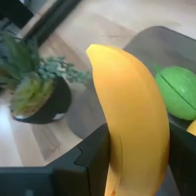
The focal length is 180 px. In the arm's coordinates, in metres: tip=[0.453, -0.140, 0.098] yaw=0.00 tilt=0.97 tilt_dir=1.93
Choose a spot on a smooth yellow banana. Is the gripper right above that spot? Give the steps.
Smooth yellow banana: at (133, 130)
Going straight down, the gripper lands at: (137, 129)
Offset right in the image ≈ 0.007 m (as if seen from straight overhead; perspective puts the point's pixel left of the landing spot)
Offset up in the image ≈ -0.009 m
Image right, in the arm's axes = (cos(yaw), sin(yaw)) = (cos(0.00), sin(0.00)) = (1.000, 0.000)
Image up, in the arm's axes = (-sin(yaw), cos(yaw)) = (0.000, 1.000)
Move = offset right × image right + offset up × image up = 0.007 × (1.000, 0.000) + (-0.009) × (0.000, 1.000) = (0.007, -0.009) m
Goal = tip + move = (0.453, -0.140) + (0.007, -0.009) = (0.460, -0.149) m
Distance to move = √(0.007² + (-0.009)²) = 0.011 m
Lined up (within 0.02 m)? 0.011 < 0.02, so yes
